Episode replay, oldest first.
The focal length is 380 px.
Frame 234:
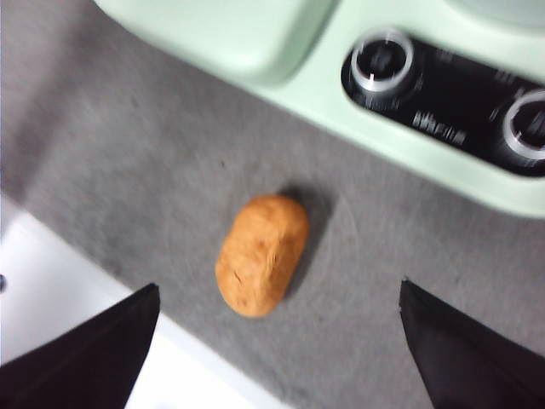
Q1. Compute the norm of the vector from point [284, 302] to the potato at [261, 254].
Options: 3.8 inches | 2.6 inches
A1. 2.6 inches

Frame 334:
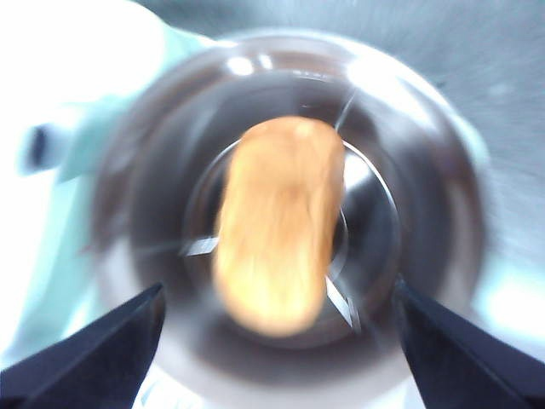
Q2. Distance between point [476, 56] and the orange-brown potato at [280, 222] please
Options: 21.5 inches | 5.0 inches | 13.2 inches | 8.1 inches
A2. 8.1 inches

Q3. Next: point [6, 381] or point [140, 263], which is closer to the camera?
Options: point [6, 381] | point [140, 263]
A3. point [6, 381]

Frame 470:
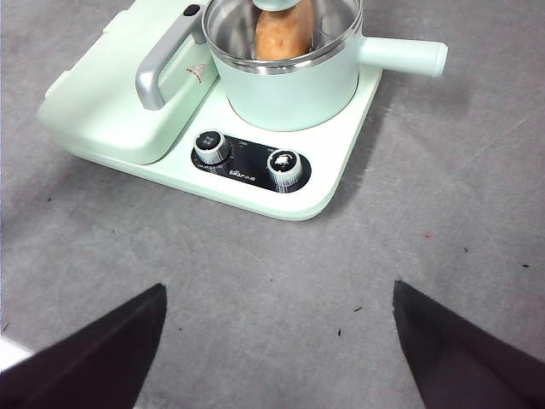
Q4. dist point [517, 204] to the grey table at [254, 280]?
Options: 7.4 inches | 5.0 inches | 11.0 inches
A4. 11.0 inches

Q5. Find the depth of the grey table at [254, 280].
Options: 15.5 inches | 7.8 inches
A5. 15.5 inches

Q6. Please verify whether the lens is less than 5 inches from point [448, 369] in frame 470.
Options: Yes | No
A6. Yes

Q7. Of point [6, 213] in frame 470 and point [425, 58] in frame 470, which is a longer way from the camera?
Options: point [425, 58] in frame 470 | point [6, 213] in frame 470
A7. point [6, 213] in frame 470

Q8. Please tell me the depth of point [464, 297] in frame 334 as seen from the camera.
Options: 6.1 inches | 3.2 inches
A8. 6.1 inches

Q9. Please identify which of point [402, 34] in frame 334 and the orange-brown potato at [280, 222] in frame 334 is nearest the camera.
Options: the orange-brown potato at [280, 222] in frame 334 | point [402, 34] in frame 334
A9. the orange-brown potato at [280, 222] in frame 334

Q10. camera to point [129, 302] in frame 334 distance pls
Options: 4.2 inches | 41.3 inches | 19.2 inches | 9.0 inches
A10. 4.2 inches

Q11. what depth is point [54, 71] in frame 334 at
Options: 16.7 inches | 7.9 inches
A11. 7.9 inches

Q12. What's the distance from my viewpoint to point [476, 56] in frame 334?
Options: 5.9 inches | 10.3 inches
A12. 10.3 inches

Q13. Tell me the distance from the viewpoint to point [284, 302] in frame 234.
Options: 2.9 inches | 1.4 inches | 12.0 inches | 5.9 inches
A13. 12.0 inches

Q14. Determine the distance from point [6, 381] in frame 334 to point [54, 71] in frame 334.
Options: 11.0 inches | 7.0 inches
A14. 7.0 inches

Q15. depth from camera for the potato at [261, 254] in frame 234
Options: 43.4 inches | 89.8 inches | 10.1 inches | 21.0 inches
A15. 10.1 inches

